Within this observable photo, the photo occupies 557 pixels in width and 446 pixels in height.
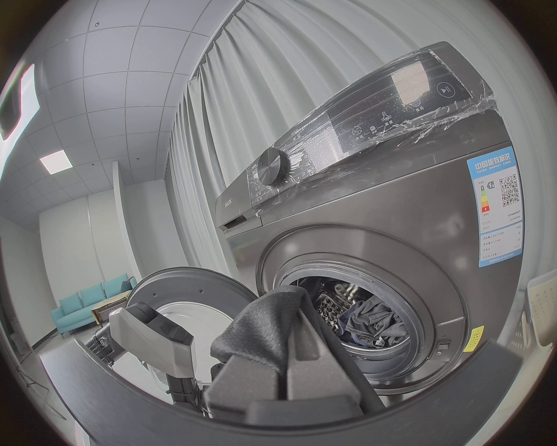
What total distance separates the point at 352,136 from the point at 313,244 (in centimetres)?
16.6

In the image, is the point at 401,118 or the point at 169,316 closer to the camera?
the point at 401,118

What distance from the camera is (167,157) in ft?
9.534

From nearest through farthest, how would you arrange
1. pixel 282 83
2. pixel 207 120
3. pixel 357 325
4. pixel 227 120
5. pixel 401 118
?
pixel 401 118, pixel 357 325, pixel 282 83, pixel 227 120, pixel 207 120

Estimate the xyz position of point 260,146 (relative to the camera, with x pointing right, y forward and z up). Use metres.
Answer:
(-0.124, 0.917, 0.494)

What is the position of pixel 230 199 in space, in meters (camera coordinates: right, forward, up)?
(-0.121, 0.362, 0.058)

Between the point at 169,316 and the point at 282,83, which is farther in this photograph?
the point at 282,83

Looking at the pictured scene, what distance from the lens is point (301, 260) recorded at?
27.1cm

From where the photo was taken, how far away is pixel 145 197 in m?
3.213

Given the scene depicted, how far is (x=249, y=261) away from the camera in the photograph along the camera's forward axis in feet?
1.277

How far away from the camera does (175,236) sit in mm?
3432

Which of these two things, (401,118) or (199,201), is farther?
(199,201)

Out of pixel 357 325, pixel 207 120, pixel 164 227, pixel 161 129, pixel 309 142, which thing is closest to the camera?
pixel 309 142

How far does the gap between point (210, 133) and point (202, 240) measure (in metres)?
1.128

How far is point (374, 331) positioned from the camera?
0.329 metres

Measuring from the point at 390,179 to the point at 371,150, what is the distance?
0.120 ft

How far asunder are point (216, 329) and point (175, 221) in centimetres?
393.2

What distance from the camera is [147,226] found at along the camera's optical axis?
3.110m

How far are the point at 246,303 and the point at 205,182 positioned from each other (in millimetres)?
1246

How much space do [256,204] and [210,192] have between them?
119.4 centimetres

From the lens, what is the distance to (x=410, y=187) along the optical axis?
0.394ft

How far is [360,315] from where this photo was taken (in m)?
0.380

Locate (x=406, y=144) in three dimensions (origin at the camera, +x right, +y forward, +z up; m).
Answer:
(0.124, 0.109, 0.076)
